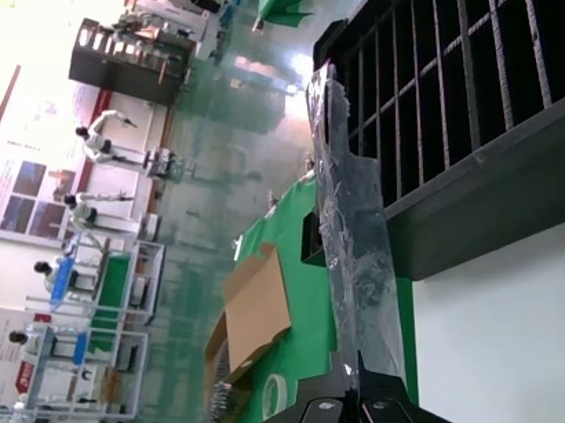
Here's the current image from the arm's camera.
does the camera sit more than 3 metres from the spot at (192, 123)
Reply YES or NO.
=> YES
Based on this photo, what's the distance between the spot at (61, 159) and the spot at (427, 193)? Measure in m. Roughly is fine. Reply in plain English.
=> About 8.1 metres.
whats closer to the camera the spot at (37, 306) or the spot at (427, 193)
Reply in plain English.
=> The spot at (427, 193) is nearer.
